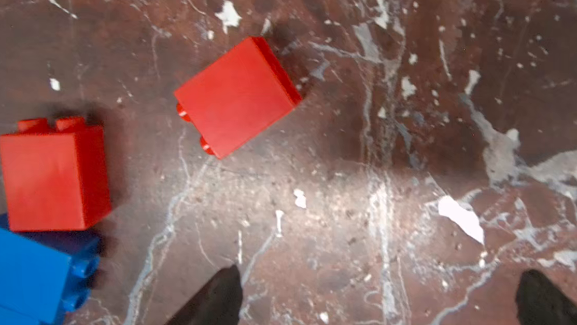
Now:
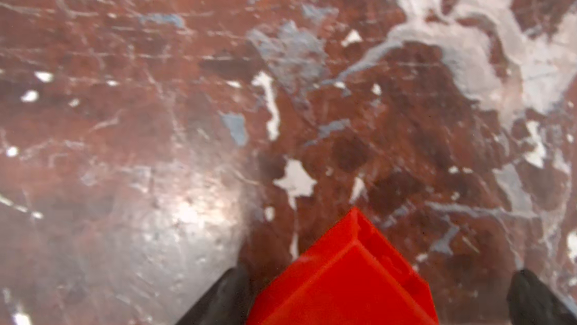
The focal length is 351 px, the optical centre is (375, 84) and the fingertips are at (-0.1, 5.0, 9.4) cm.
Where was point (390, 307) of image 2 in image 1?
[266, 85]
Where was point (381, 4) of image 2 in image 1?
out of view
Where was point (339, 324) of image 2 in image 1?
[235, 92]
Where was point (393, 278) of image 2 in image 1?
[271, 69]
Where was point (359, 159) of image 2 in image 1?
[268, 6]
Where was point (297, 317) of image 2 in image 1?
[211, 84]
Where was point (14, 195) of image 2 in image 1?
[63, 1]
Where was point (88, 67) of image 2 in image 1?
out of view
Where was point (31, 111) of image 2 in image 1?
out of view
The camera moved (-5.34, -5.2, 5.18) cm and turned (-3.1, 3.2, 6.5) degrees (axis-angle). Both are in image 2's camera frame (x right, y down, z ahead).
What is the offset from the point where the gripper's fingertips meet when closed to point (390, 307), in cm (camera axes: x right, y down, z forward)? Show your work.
Match in image 1: (266, 85)
Lens distortion: small
Without the rotation = (266, 85) rotated by (3.1, -3.2, -6.5) degrees = (244, 80)
Shift in y = 80 - 307 = -227 px
Pixels from centre = 80 - 84 = -4 px
Depth = (focal length × move down - pixels from centre × move ahead) / shift = (351 × (-5.2) - (-4) × 5.18) / (-227) = (-1825.2 - (-20.72)) / (-227) = -1804.48 / (-227) = 7.9 cm
Right of the camera ≈ 0.4 cm
Down from the camera ≈ 4.7 cm
Offset = (right, down, depth) - fingertips = (0.4, 4.7, 7.9) - (-0.1, 5.0, 9.4) = (0.5, -0.3, -1.5) cm
Is that point where the fingertips would close? yes
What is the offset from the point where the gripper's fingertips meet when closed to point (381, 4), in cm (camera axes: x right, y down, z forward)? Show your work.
Match in image 1: out of view, so can't triangulate
Estimated depth ≈ 8.8 cm
Right of the camera = (x - centre x) × depth / focal length = (381 - 375) × 8.8 / 351 = 0.2 cm
Down from the camera = (y - centre y) × depth / focal length = (4 - 84) × 8.8 / 351 = -2.0 cm
Offset = (right, down, depth) - fingertips = (0.2, -2.0, 8.8) - (-0.1, 5.0, 9.4) = (0.3, -7.0, -0.6) cm
Is that point where the fingertips would close? no
